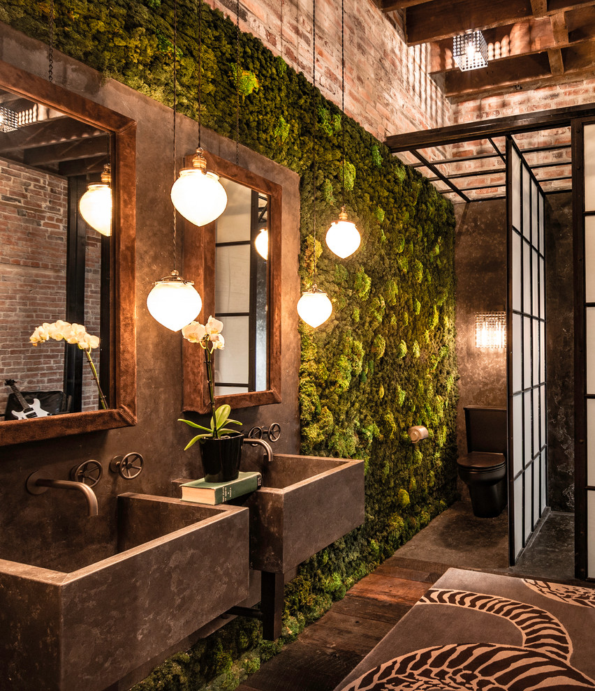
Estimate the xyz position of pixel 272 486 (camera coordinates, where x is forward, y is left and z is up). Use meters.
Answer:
(2.74, 0.12, -0.65)

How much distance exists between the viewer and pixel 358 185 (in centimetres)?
366

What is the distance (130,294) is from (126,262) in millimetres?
108

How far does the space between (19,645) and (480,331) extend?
487cm

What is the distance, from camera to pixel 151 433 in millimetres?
2113

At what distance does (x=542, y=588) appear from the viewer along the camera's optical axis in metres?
2.78

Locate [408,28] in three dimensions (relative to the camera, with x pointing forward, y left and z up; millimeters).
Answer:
(4473, -835, 2390)

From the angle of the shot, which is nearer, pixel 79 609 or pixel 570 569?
pixel 79 609

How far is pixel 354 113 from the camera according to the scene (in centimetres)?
371

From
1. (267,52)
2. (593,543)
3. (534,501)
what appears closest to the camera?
(267,52)

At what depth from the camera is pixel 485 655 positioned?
211 cm

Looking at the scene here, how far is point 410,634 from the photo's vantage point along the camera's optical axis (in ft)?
7.57

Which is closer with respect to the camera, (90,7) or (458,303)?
(90,7)

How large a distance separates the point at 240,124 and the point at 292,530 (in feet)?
5.57

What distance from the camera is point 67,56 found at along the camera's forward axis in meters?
1.77

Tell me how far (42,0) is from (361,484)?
2123 mm

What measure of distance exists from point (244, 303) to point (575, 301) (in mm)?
2123

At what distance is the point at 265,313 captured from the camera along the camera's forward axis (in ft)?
8.91

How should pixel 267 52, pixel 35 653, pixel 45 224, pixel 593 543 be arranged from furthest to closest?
1. pixel 593 543
2. pixel 267 52
3. pixel 45 224
4. pixel 35 653

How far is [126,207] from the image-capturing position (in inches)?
76.2

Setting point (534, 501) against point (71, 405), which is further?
point (534, 501)

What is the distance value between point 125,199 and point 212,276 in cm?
49

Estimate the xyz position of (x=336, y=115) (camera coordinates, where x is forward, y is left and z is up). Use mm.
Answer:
(3363, -224, 1306)
